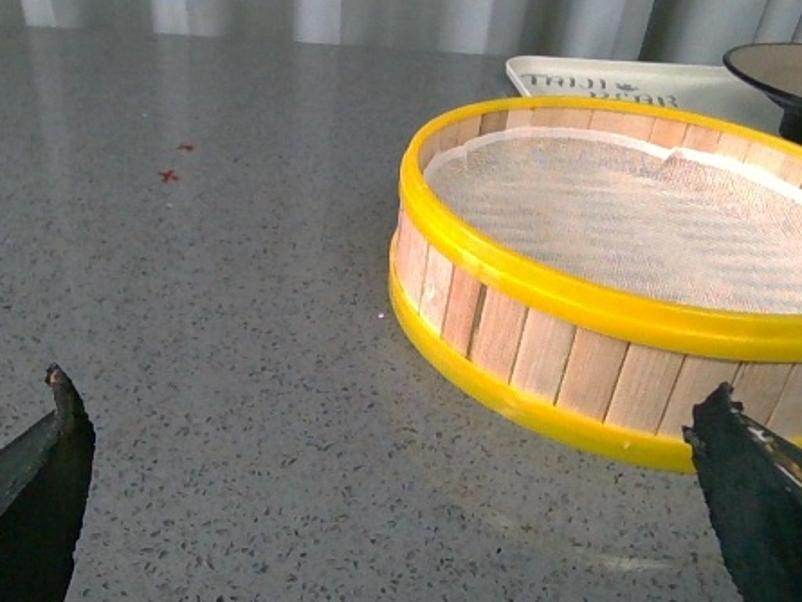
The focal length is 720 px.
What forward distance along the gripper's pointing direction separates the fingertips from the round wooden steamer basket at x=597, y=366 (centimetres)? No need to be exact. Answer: 12
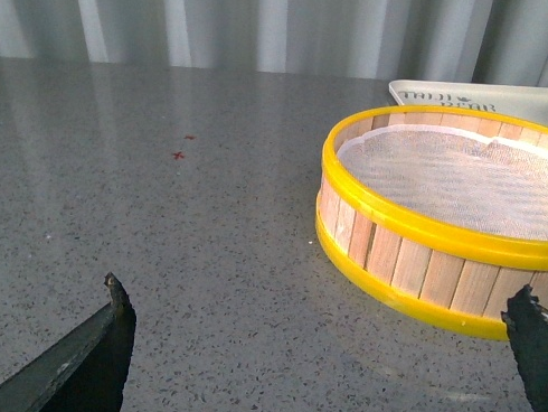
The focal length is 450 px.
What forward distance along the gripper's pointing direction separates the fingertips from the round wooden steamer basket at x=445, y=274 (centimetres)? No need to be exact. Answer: 12
